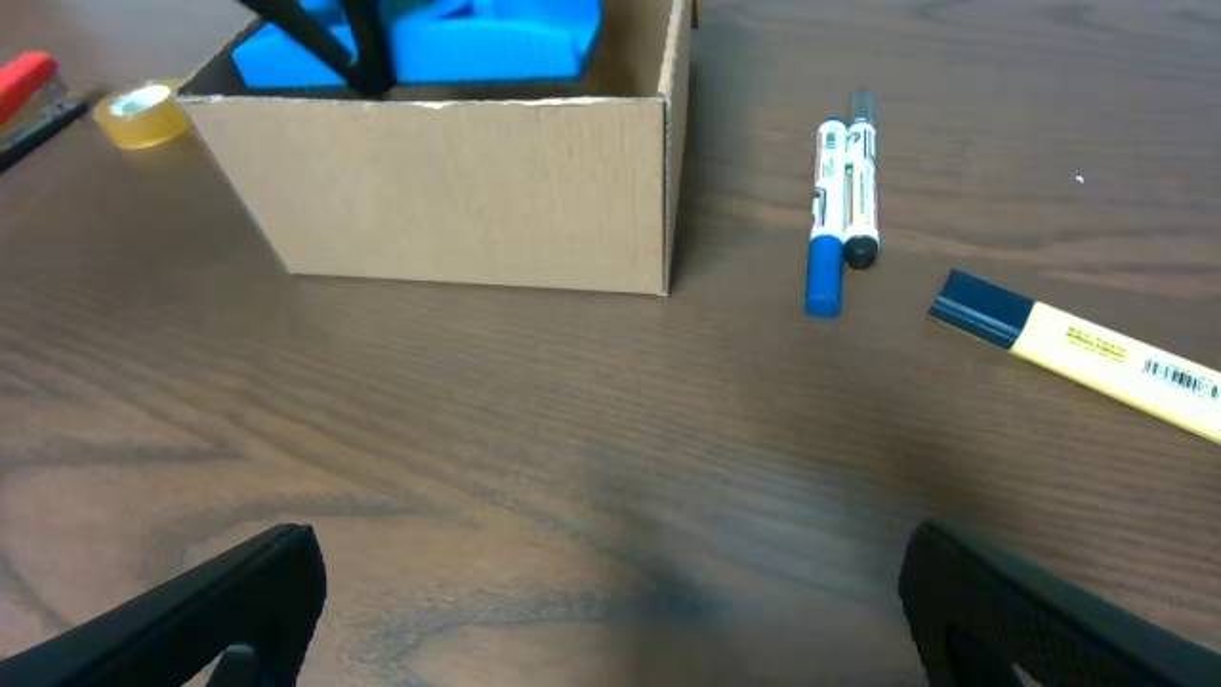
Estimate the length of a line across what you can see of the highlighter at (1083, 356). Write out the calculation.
Physical size ≈ 2.2 cm
Opposite edges: (1074, 378), (1096, 325)
Apparent size = √((1096 - 1074)² + (378 - 325)²) = 57 px
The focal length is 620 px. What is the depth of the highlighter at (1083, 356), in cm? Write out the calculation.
Distance from the camera = focal length × physical size / apparent size = 620 × 2.2 / 57 = 23.9 cm
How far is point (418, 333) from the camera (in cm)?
28.1
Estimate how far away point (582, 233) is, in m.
0.256
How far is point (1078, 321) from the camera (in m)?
0.239
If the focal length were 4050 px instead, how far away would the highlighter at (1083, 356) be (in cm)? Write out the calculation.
Distance from the camera = focal length × physical size / apparent size = 4050 × 2.2 / 57 = 156.3 cm
